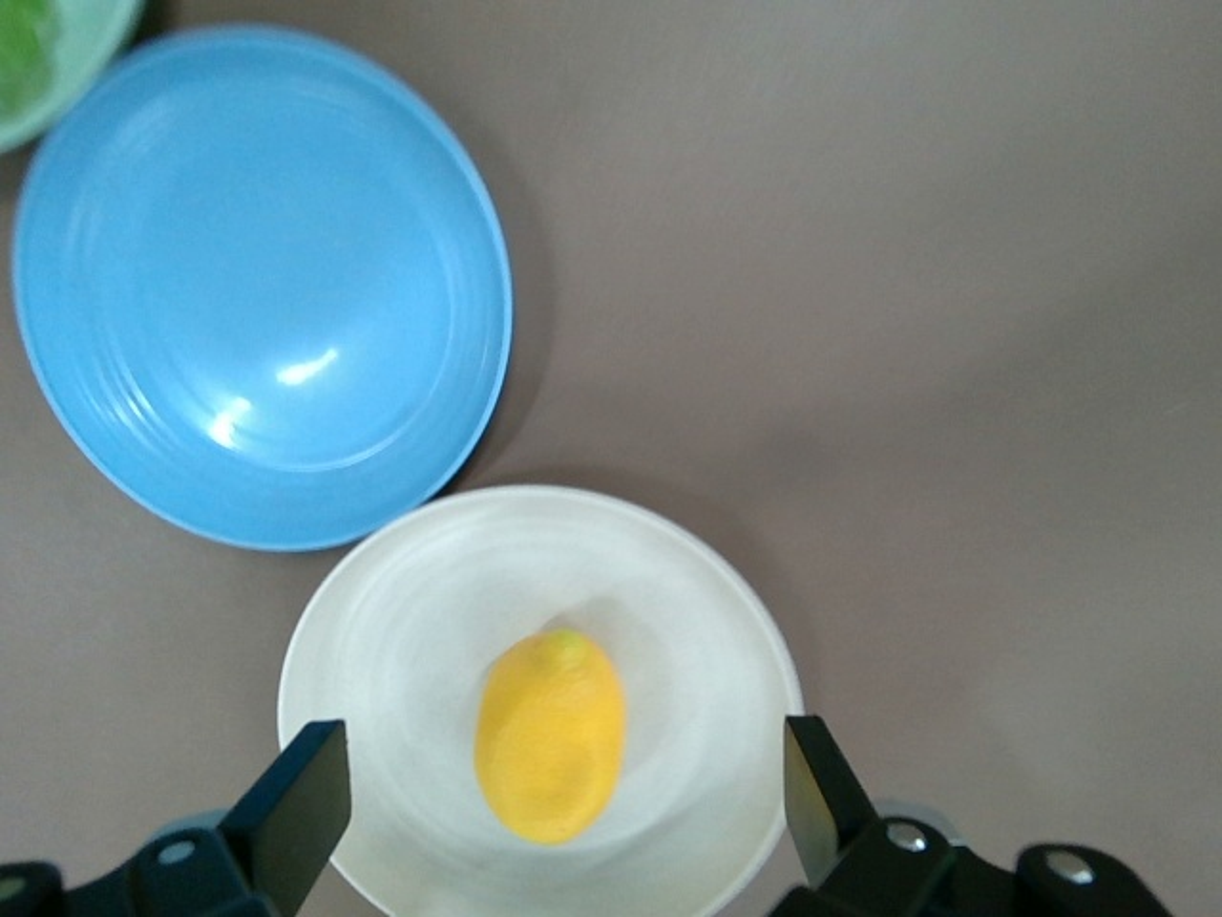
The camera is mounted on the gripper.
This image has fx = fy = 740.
The real-world width of the lemon is close to 2.3 inches.
The estimated depth of the lemon from the camera is 11.0 inches.
